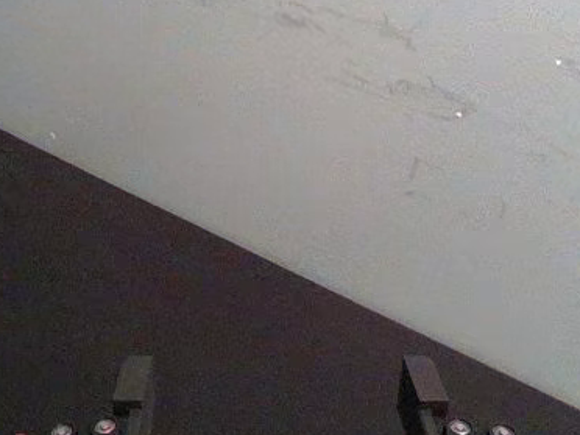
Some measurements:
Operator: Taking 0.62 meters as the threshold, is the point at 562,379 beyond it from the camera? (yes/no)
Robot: No
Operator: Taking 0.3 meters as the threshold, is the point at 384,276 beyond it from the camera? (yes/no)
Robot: Yes
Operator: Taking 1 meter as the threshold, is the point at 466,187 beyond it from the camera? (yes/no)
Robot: No
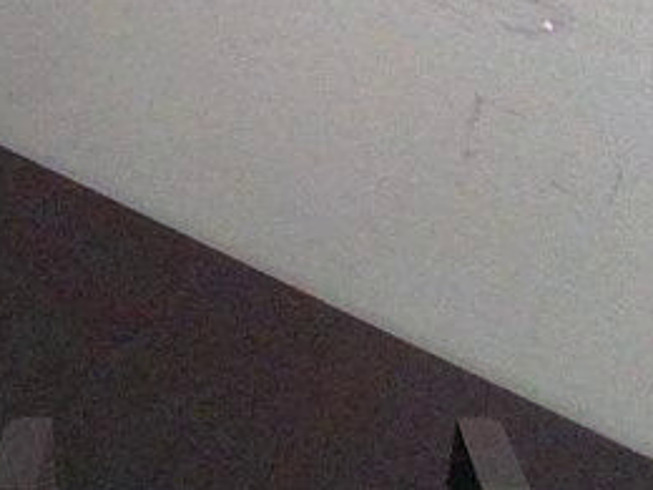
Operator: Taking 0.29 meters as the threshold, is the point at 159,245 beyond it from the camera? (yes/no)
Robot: Yes
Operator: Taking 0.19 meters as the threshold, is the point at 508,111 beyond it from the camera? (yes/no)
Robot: Yes
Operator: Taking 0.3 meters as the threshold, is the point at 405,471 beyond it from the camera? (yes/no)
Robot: Yes
